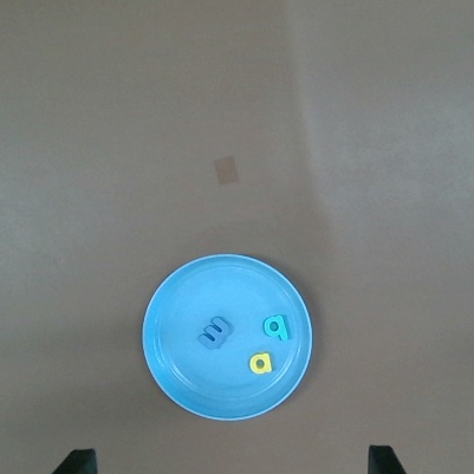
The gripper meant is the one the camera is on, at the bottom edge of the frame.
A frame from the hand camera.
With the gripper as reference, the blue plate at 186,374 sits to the left.
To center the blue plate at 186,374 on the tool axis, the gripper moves 85 mm left and 83 mm down.
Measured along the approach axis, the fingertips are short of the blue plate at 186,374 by 386 mm.
